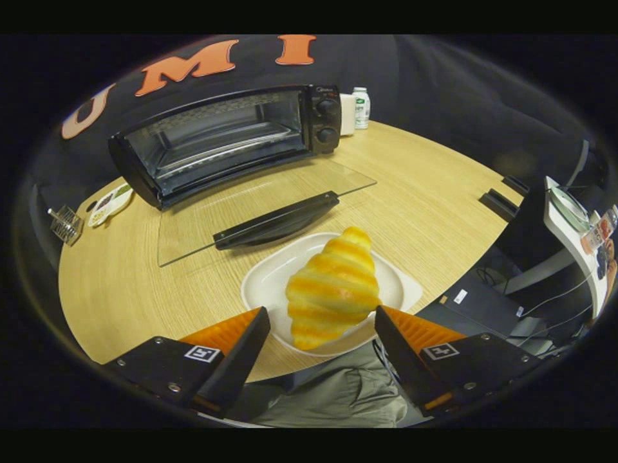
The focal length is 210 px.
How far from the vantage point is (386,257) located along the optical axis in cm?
22.7

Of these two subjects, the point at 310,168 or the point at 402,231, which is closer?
the point at 402,231

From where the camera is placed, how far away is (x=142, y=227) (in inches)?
11.42

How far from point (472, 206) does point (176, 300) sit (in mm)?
483

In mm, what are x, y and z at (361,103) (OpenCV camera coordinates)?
(152, -452, 518)

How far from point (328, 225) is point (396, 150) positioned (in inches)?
13.50

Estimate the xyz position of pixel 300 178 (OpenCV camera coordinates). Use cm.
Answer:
(-1.6, -10.5, 35.4)

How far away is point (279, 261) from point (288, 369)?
0.13m

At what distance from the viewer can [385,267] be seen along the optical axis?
0.21m

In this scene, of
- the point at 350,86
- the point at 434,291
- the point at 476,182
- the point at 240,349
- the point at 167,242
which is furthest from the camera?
the point at 350,86

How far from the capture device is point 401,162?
40.2cm

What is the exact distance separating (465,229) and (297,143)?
34.5 cm

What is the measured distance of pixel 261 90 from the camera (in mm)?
256

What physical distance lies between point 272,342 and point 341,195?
238 mm

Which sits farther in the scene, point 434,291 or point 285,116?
point 285,116

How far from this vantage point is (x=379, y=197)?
1.017 ft

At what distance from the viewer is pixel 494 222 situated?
0.27m

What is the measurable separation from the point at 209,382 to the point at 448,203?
0.39 meters

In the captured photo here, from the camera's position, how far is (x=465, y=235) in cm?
24.6

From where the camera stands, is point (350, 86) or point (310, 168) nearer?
point (310, 168)

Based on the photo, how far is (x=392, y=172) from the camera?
36.9cm

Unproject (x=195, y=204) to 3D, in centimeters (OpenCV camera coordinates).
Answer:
(-19.4, -5.4, 32.1)

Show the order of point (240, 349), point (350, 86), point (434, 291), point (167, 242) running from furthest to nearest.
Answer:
point (350, 86)
point (167, 242)
point (434, 291)
point (240, 349)
